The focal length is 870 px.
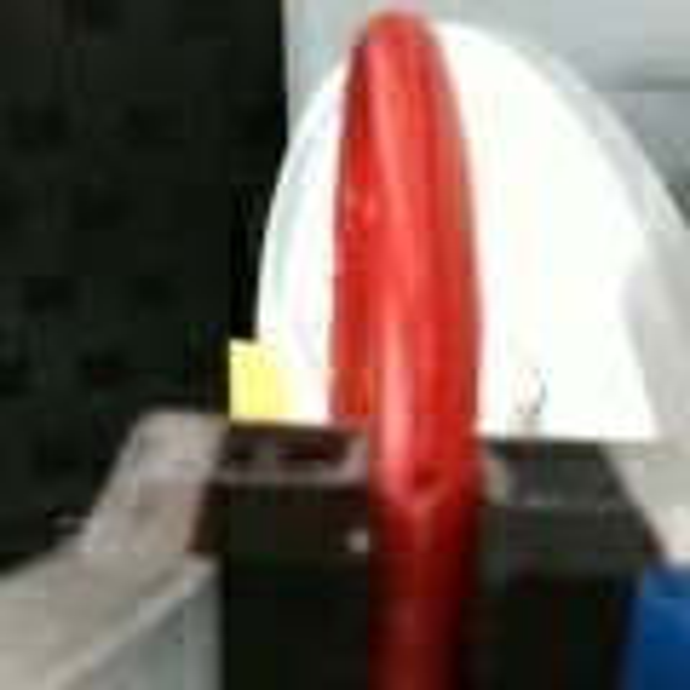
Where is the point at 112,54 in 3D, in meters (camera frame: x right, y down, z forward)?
(-0.179, -0.218, 0.606)

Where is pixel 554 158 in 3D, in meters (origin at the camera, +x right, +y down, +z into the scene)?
(0.038, -0.044, 0.181)

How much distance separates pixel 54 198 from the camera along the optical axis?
624 millimetres

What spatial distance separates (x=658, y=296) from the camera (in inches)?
6.14

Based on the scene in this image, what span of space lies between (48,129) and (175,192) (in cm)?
9.3

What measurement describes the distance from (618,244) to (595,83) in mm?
162

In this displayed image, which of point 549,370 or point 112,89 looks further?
point 112,89

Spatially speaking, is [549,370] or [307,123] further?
[307,123]

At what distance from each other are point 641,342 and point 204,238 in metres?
0.550

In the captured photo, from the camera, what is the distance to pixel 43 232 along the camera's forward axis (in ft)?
2.062

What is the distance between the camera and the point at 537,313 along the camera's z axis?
0.630 feet

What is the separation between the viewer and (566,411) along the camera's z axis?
0.186m

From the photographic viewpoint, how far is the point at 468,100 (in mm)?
208

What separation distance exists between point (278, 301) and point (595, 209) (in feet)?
0.650

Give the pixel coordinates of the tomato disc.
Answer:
(405,359)

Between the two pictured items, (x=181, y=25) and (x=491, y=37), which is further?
(x=181, y=25)

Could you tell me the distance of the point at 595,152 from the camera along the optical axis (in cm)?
16.9

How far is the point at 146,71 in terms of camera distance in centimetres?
61.7
